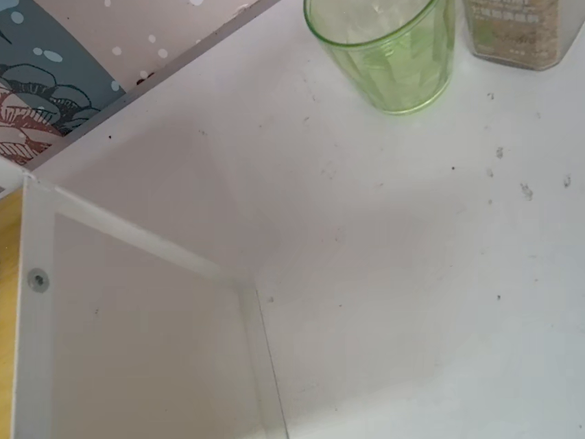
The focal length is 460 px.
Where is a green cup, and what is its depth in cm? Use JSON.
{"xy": [375, 44], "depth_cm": 21.8}
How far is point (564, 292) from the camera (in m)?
0.21
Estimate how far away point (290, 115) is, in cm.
32.9
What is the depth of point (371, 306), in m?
0.25
